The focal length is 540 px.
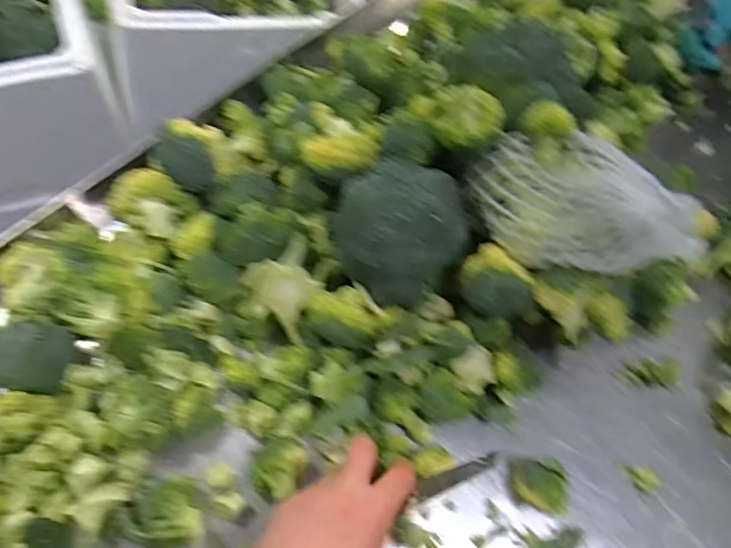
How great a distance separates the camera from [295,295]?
0.441 metres

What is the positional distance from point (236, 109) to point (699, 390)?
552 mm

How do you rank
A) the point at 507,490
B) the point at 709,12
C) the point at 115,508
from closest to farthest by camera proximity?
the point at 115,508 → the point at 507,490 → the point at 709,12

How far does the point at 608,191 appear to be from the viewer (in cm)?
37.1

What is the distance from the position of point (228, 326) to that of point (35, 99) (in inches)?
21.77

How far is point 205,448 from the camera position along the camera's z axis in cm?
45.6

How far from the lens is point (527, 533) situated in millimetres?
450

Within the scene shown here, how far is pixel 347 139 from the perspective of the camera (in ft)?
1.516

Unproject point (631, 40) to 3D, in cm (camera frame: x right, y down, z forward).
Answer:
(33.0, -29.0, 66.0)

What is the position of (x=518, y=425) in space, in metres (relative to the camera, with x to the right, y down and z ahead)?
(0.141, 0.139, 0.489)

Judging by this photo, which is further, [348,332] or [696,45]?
[696,45]

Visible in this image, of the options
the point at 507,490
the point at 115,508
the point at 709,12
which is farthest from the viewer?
the point at 709,12

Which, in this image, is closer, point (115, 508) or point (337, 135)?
point (115, 508)

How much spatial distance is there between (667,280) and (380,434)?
31.5 cm

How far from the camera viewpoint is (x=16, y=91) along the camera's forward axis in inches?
29.99

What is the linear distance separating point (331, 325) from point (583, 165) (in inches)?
9.16

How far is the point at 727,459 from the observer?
0.497 metres

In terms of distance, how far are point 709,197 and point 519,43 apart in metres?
0.351

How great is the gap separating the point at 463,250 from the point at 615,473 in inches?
9.69

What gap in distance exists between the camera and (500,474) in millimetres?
464

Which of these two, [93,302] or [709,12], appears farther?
[709,12]

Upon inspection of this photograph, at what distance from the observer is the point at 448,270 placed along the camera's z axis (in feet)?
1.543

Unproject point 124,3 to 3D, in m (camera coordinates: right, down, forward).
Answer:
(-0.353, -0.397, 0.789)
